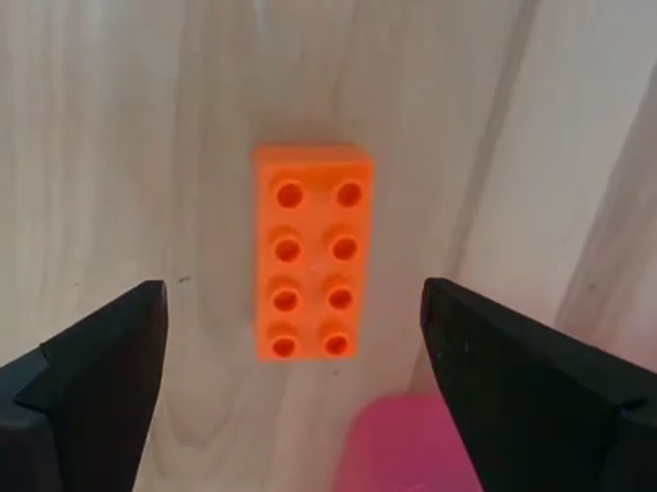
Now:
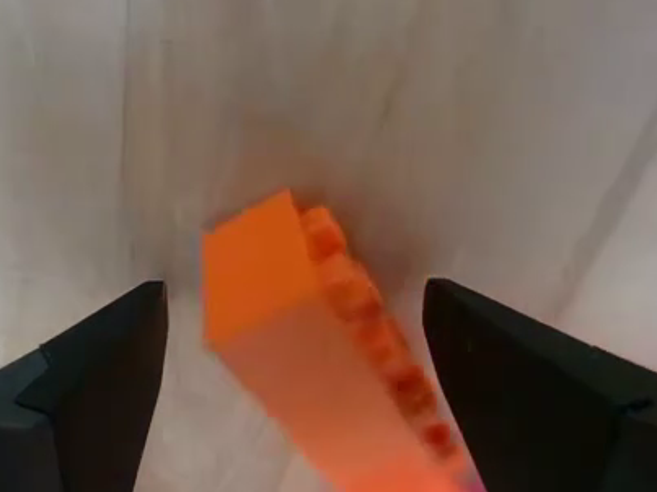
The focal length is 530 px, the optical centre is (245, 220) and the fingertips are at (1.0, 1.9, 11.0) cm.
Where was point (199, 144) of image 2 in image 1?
[222, 126]
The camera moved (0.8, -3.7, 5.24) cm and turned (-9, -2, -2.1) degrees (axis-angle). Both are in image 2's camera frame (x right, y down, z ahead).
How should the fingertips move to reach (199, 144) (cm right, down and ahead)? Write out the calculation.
Same point in image 1: (222, 126)
Lens distortion: small
Without the rotation = (222, 126) rotated by (9, 2, 2.1) degrees = (245, 37)
Disparity in y = 37 - 144 = -107 px
Pixels from centre = 37 - 220 = -183 px
Depth = (focal length * move down - pixels from centre * move ahead) / disparity = (530 * (-3.7) - (-183) * 5.24) / (-107) = (-1961 - (-958.92)) / (-107) = -1002.08 / (-107) = 9.4 cm
Right of the camera = (x - centre x) * depth / focal length = (199 - 245) * 9.4 / 530 = -0.8 cm
Down from the camera = (y - centre y) * depth / focal length = (144 - 220) * 9.4 / 530 = -1.3 cm
Offset = (right, down, depth) - fingertips = (-0.8, -1.3, 9.4) - (1.0, 1.9, 11.0) = (-1.8, -3.2, -1.6) cm
Would closing now pinch that exact spot? no
